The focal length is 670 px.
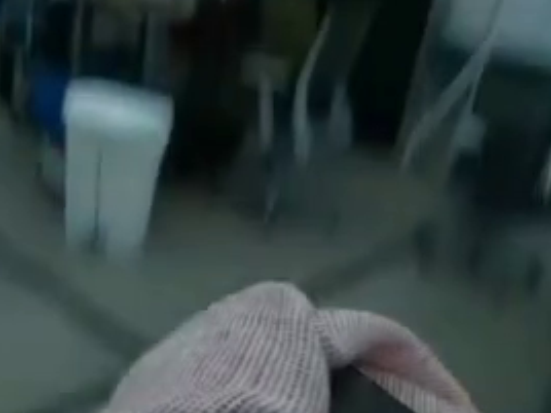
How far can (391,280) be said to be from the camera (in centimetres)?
319.8

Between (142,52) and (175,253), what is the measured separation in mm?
1149

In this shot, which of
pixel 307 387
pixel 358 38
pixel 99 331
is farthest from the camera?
pixel 358 38

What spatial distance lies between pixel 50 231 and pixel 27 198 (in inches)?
14.53

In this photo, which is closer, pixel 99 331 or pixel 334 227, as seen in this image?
pixel 99 331

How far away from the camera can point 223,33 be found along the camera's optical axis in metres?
3.342

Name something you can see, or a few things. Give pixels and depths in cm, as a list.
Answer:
- pink garment [292, 346]: 8.3 cm

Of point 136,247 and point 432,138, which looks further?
point 432,138

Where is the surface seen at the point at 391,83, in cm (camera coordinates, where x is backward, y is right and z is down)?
(-390.1, 65.7, -69.7)

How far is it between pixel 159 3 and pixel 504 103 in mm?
1824

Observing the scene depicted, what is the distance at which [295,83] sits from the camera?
3.381m

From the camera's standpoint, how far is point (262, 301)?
91mm

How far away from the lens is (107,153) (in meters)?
2.726

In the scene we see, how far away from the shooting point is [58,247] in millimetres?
2857

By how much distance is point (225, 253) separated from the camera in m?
3.103

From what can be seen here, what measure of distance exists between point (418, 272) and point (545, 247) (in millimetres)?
988

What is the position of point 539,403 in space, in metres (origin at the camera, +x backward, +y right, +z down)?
(-2.502, 0.996, 0.748)

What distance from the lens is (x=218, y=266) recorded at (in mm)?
2983
